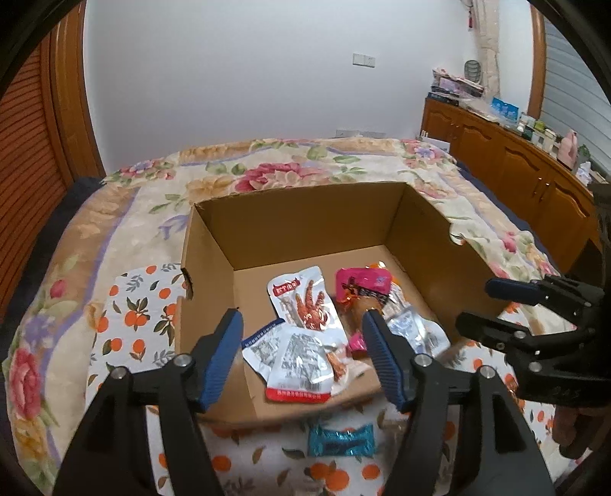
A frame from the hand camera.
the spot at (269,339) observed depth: 259 mm
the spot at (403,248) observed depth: 357 mm
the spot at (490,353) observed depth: 246 mm
